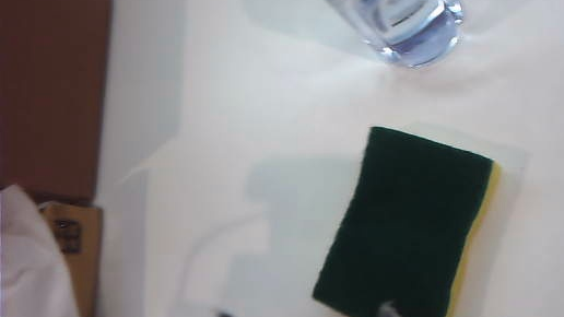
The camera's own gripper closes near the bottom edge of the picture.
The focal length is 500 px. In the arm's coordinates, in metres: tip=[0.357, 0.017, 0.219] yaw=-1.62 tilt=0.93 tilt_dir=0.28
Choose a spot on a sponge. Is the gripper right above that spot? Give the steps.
Sponge: at (409, 224)
Going straight down, the gripper lands at: (484, 298)
Offset right in the image: about -0.031 m
Offset up in the image: about 0.036 m
Image right, in the arm's axes = (cos(yaw), sin(yaw)) = (cos(-1.62), sin(-1.62)) = (-0.049, -0.999)
Image up, in the arm's axes = (-sin(yaw), cos(yaw)) = (0.999, -0.049)
Move = offset right * image right + offset up * image up = -0.031 * (-0.049, -0.999) + 0.036 * (0.999, -0.049) = (0.037, 0.029) m
Goal = tip + move = (0.357, 0.017) + (0.037, 0.029) = (0.394, 0.046) m
Distance to move = sqrt(0.037^2 + 0.029^2) = 0.047 m
Lined up (within 0.02 m)? 0.047 >= 0.02, so no
